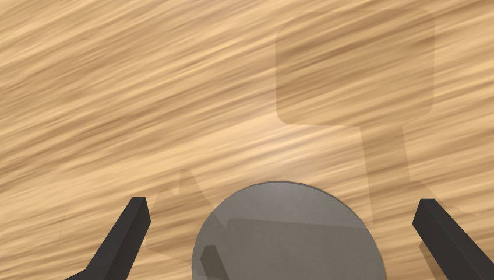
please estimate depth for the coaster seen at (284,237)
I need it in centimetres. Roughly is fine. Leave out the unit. 14
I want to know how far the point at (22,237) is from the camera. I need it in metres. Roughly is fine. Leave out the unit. 0.17
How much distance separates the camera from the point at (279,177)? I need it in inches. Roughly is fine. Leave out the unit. 5
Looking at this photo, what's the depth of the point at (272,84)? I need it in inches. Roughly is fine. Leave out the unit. 5
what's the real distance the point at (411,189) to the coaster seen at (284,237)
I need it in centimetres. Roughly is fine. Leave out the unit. 6
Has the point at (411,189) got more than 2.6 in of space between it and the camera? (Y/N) Y
